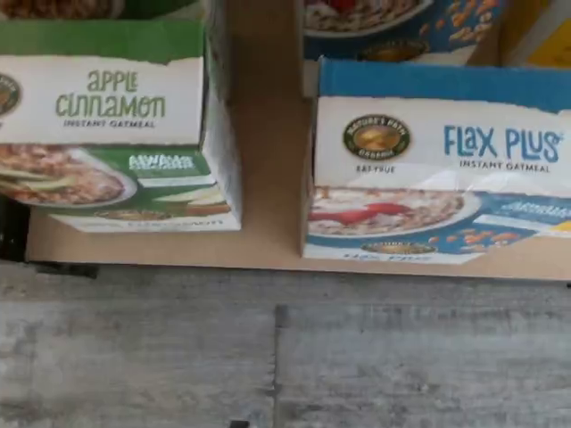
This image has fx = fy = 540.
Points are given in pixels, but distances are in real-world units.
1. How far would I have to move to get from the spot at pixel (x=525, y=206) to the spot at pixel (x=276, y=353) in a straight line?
Somewhere around 30.9 centimetres.
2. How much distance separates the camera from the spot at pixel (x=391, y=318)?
Estimated at 50.2 centimetres.
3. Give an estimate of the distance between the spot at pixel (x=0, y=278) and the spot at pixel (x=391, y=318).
Straight line: 37.1 centimetres.
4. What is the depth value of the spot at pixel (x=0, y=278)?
Estimated at 51.3 centimetres.
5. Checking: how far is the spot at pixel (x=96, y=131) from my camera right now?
About 23.9 centimetres from the camera.
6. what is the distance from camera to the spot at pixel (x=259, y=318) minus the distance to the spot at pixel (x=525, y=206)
Looks like 25.9 centimetres.
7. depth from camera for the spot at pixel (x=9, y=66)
Approximately 24.4 centimetres.
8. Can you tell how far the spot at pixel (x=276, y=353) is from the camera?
Maybe 49.9 centimetres.
